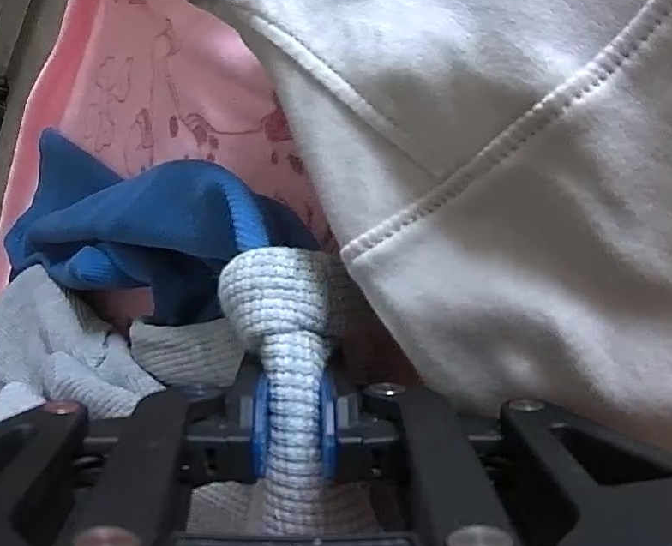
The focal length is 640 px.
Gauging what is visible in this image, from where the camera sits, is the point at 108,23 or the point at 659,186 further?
the point at 108,23

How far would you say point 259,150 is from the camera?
0.249 meters

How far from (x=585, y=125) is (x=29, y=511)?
0.307 ft

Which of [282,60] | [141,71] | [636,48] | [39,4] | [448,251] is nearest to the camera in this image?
[636,48]

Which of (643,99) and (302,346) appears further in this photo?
(302,346)

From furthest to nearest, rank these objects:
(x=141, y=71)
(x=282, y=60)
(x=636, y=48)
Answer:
(x=141, y=71)
(x=282, y=60)
(x=636, y=48)

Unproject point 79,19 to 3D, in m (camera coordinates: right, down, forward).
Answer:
(-0.182, -0.178, 0.401)

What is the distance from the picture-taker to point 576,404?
4.08 inches

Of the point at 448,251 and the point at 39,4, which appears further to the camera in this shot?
the point at 39,4

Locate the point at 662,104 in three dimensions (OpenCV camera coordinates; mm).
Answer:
(49, -24, 84)

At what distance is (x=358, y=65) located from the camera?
12.3cm

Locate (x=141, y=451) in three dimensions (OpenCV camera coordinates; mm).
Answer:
(-25, 24, 78)

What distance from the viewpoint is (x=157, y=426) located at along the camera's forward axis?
0.285 feet

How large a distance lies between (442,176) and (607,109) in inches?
1.33

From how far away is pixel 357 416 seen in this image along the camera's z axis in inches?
4.19

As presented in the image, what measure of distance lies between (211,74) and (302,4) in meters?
0.154

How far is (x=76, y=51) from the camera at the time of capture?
16.08 inches

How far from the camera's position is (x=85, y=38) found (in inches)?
15.92

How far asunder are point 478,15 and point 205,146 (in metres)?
0.197

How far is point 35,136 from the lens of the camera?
43.8 cm

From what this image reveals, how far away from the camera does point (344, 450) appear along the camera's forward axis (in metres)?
0.098

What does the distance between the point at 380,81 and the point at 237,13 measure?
56 mm

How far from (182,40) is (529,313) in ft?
0.841
